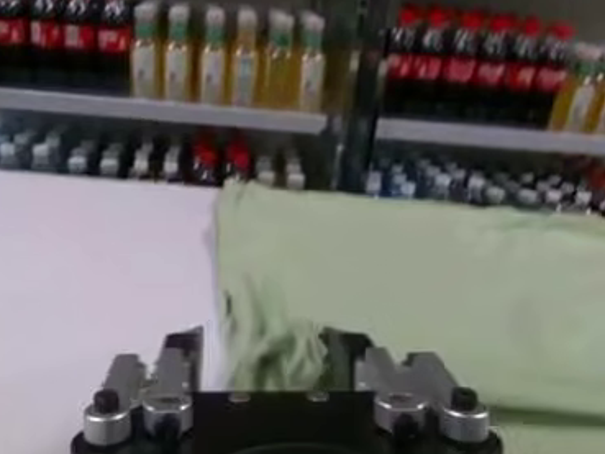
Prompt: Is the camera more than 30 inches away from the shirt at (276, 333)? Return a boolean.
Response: False

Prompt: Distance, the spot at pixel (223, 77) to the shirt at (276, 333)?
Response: 36.9 inches

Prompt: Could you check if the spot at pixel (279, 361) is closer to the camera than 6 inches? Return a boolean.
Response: False

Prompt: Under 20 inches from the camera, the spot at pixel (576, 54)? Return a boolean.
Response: False

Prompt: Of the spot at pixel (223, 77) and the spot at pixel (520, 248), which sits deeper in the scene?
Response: The spot at pixel (223, 77)

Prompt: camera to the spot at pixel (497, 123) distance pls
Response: 50.4 inches

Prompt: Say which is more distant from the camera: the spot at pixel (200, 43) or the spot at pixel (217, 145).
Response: The spot at pixel (217, 145)

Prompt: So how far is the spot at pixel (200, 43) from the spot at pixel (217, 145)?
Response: 10.5 inches

